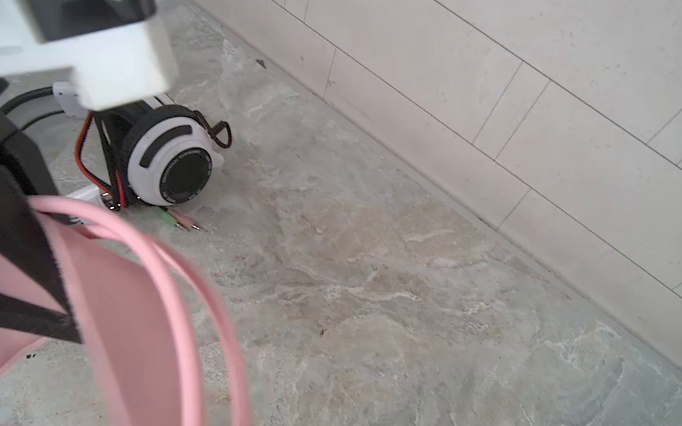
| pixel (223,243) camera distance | 20.1 inches |
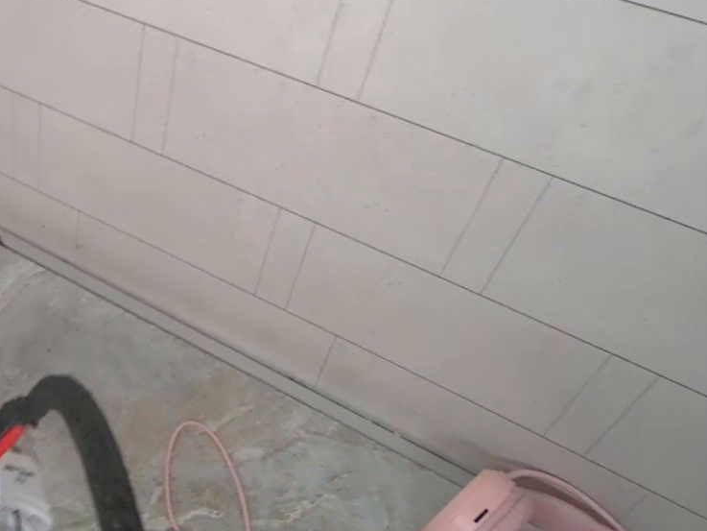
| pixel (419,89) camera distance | 22.0 inches |
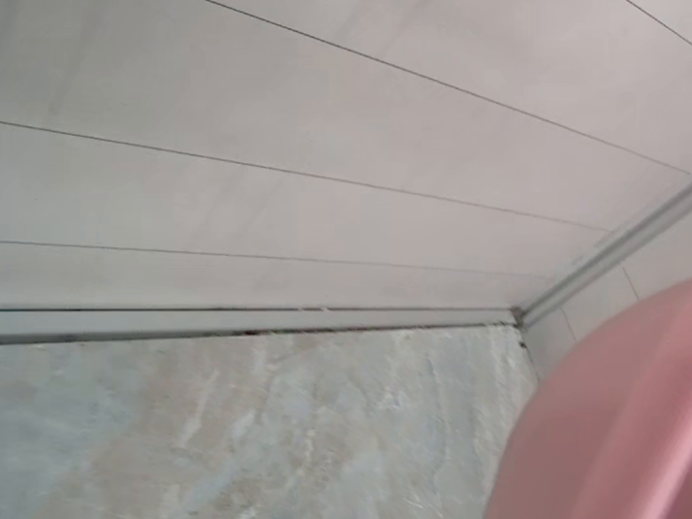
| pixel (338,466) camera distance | 26.7 inches |
